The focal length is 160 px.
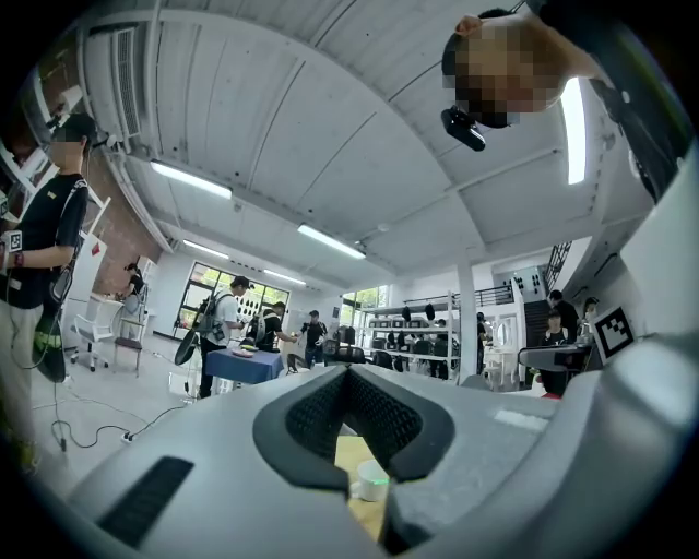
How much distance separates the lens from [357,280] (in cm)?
509.6

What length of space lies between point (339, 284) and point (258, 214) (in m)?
3.202

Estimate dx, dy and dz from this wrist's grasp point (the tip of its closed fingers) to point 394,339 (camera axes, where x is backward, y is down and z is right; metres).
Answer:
(-2.869, 1.052, 0.833)

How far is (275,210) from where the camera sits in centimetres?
225.8

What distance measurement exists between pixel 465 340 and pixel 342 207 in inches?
113.45

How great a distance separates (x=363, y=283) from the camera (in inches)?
202.29

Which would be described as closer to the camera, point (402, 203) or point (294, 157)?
point (294, 157)

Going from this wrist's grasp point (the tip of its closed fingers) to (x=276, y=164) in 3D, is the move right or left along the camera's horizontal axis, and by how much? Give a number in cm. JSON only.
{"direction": "left", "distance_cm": 89.9}

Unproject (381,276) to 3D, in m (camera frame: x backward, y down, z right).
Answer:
(-4.562, -0.117, 0.874)

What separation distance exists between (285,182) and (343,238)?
143.4 centimetres

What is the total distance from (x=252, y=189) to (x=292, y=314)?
4459 mm

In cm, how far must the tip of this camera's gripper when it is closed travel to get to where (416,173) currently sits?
206.2

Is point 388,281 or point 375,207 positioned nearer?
point 375,207

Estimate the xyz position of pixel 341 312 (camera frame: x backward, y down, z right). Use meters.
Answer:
(-6.687, 1.314, -0.379)

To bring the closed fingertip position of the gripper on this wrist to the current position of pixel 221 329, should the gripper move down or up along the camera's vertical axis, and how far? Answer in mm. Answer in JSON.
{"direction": "down", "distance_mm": 503}

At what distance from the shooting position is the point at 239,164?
162.4 cm

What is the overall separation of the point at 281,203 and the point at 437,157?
2177mm

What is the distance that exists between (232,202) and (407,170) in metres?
2.758

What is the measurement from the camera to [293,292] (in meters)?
5.813

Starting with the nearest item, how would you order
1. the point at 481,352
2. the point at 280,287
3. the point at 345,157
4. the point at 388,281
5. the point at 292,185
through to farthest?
the point at 345,157 < the point at 292,185 < the point at 481,352 < the point at 388,281 < the point at 280,287

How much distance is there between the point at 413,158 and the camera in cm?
142.0

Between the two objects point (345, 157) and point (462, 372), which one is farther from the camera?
point (462, 372)

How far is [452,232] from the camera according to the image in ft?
7.786

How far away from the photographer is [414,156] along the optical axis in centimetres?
139.0

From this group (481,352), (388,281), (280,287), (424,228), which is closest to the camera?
(424,228)

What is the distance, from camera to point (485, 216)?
1.908 m

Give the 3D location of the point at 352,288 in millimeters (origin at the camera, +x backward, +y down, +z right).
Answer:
(-5410, 260, 56)
